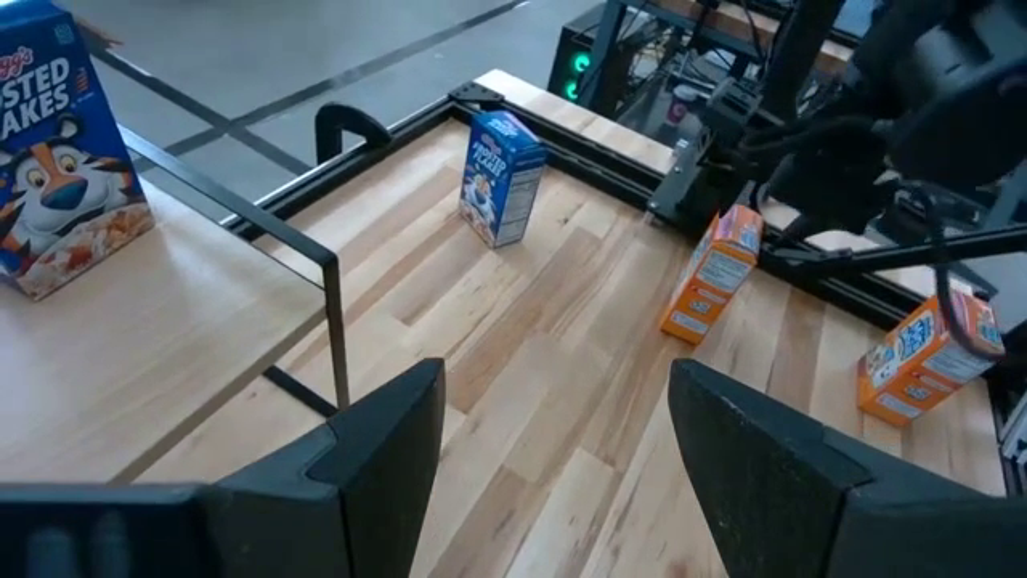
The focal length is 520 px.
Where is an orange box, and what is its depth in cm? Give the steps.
Pixel: (722, 262)
Edges: (678, 335), (751, 211)
Size in the image = √((751 − 678)² + (335 − 211)²) = 144 px
Actual size ≈ 13.8 cm
Depth = focal length × actual size ÷ size in the image = 520 × 13.8 ÷ 144 = 49.8 cm
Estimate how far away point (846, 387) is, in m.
0.534
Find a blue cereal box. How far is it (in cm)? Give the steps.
Pixel: (504, 166)
Edges: (491, 246), (513, 114)
Size in the image = √((513 − 491)² + (246 − 114)²) = 134 px
Actual size ≈ 13.7 cm
Depth = focal length × actual size ÷ size in the image = 520 × 13.7 ÷ 134 = 53.2 cm
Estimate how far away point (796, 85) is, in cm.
50.9
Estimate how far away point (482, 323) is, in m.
0.496
